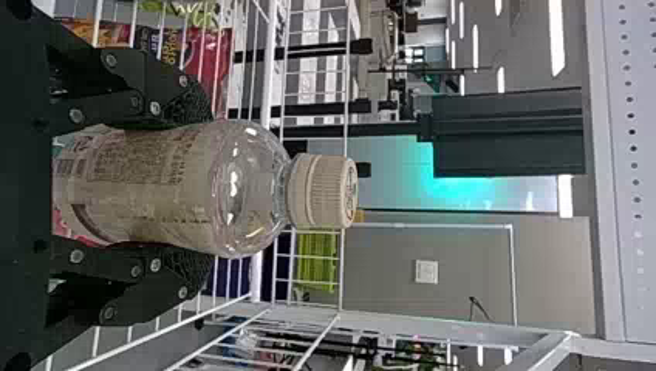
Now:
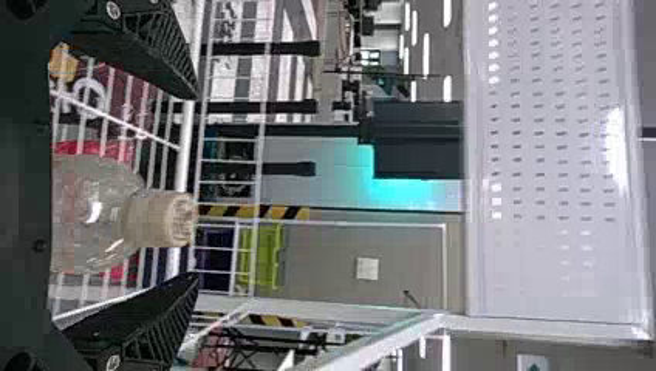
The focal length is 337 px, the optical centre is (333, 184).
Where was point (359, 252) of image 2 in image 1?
[418, 255]
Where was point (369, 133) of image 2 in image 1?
[430, 130]
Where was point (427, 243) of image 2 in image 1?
[493, 246]
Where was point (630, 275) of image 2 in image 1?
out of view
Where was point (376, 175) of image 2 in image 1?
[437, 174]
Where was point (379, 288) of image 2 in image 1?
[441, 292]
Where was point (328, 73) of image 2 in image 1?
[373, 73]
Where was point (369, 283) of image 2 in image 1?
[428, 287]
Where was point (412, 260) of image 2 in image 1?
[475, 263]
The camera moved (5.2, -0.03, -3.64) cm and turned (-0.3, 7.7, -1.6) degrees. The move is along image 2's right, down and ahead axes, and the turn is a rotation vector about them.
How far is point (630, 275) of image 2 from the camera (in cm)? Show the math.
Match in image 1: out of view, so can't triangulate
Depth ≈ 35.5 cm
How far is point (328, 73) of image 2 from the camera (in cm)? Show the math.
Match in image 1: (373, 73)
Lens distortion: small
Without the rotation = (373, 73) rotated by (0.3, -7.7, 1.6) degrees = (331, 72)
Disparity in x = 331 − 328 = 3 px, too small to triangulate
Depth ≈ 686.2 cm
